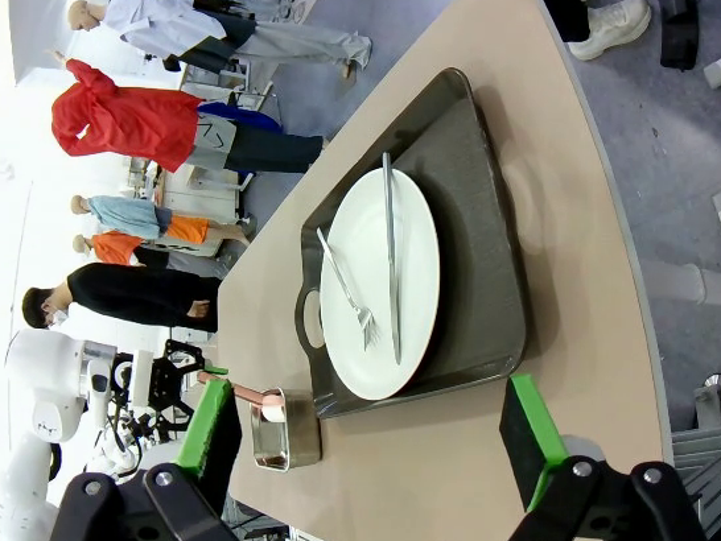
From the viewpoint of this photo, the point at [156, 228] is 3415 mm away.
From the viewpoint of this photo, the point at [705, 189] is 889 mm away.
From the viewpoint of this photo, the point at [497, 122] is 406 mm away.
